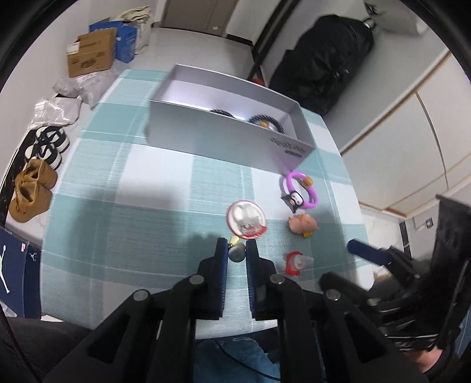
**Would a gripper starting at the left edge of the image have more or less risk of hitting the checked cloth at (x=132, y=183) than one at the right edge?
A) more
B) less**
A

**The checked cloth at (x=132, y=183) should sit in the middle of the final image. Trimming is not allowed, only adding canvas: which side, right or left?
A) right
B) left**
B

